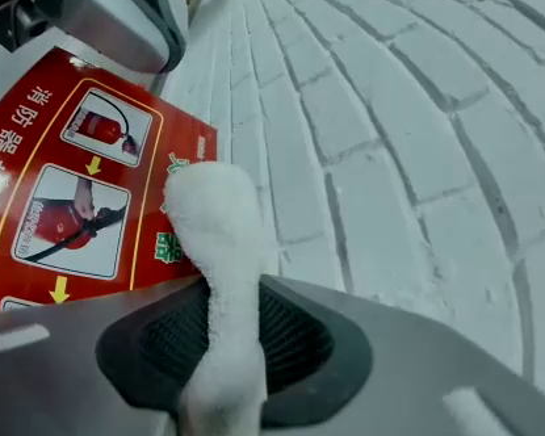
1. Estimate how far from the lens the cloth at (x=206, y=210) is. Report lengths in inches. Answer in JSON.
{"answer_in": 3.9}
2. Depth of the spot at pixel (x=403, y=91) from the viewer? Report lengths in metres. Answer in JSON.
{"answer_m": 0.151}
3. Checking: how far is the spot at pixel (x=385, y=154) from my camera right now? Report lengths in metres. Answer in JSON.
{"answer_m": 0.157}
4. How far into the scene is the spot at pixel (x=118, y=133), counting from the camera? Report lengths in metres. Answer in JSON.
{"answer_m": 0.114}
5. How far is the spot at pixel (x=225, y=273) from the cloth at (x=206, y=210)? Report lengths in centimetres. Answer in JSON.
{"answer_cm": 3.4}
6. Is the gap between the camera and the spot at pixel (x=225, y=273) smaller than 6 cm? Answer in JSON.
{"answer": false}
